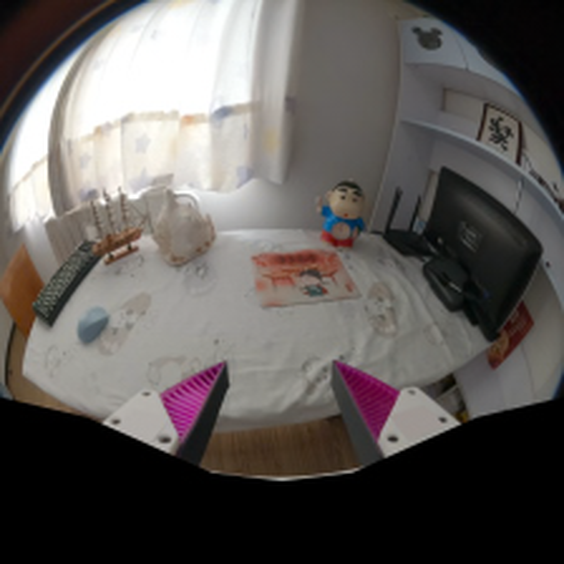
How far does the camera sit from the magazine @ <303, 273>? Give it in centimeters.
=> That's 58.9cm.
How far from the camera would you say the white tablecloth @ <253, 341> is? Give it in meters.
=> That's 0.418m.
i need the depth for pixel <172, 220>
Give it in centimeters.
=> I'd estimate 51.6cm.
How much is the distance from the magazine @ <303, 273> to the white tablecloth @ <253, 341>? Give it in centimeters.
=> About 24.8cm.
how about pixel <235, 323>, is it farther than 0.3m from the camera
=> yep
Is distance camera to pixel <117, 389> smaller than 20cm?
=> nope
